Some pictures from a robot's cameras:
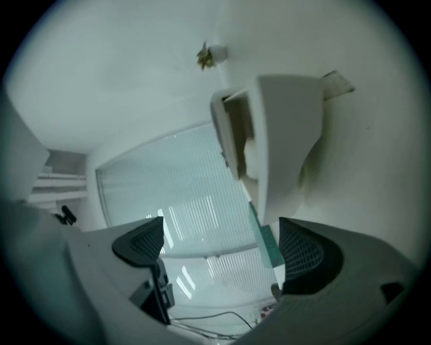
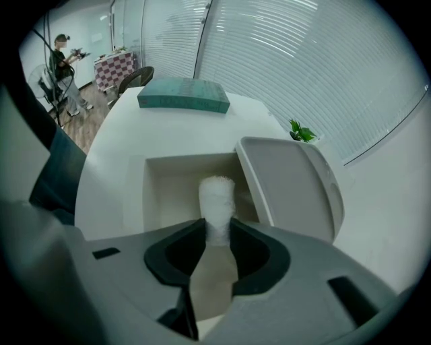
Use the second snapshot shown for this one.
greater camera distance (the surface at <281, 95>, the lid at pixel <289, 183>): the surface at <281, 95>
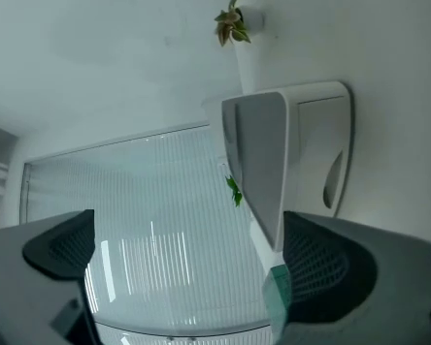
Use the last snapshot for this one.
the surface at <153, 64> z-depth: 558 millimeters
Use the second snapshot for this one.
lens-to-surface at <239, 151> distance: 112 millimeters
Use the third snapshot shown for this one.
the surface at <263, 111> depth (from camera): 151 millimeters
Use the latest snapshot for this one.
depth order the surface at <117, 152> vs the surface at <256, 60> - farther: the surface at <117, 152>
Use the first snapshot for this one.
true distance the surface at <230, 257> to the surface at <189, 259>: 369 millimeters
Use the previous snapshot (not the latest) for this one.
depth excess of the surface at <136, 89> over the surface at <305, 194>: 142 millimeters
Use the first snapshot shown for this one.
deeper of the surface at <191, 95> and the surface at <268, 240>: the surface at <191, 95>
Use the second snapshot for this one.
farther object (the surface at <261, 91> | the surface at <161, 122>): the surface at <261, 91>
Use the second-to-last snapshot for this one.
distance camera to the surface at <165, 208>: 136 millimeters
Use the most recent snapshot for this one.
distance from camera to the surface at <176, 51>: 522 millimeters
